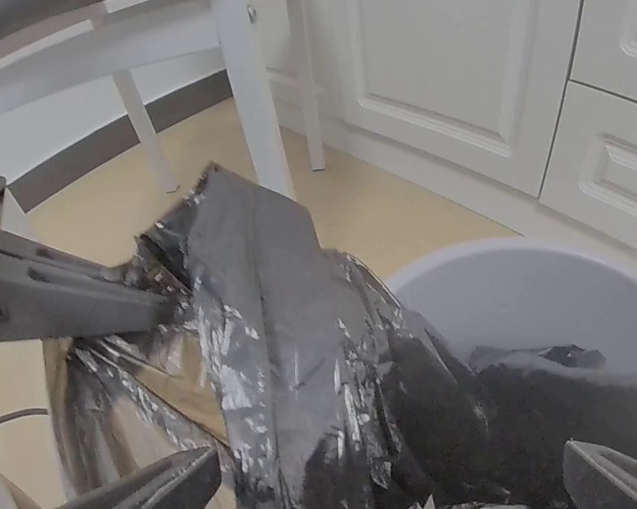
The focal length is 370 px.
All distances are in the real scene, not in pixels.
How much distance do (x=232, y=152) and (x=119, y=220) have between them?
0.303 meters

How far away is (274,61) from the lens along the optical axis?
775mm

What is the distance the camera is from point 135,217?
0.768m

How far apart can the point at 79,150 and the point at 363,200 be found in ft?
2.612

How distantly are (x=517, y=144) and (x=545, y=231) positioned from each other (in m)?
0.140

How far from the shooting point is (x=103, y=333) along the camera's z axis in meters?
0.130

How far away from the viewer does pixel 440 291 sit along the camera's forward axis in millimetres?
228

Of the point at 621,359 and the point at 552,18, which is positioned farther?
the point at 552,18

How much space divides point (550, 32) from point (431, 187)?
1.124ft

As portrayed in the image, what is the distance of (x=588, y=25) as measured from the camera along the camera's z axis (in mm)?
288

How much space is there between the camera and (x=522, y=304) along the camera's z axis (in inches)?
9.22

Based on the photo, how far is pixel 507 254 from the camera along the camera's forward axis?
0.714ft

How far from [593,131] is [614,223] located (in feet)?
0.415

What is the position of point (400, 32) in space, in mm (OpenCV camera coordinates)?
(110, -323, 489)

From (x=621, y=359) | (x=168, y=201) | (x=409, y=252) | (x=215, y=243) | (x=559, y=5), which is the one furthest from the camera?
(x=168, y=201)

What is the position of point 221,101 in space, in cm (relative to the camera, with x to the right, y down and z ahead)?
(-31.1, -47.4, 113.4)

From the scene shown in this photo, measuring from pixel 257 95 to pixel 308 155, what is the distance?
1.743 feet

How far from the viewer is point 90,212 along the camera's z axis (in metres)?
0.825

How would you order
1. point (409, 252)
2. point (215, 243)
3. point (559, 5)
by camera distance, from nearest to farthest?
point (215, 243), point (559, 5), point (409, 252)

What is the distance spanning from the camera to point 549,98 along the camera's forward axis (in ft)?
1.225

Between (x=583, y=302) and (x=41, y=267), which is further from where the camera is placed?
(x=583, y=302)

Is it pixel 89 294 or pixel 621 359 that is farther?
pixel 621 359

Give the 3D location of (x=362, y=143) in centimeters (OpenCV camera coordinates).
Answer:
(8.3, -21.8, 71.8)
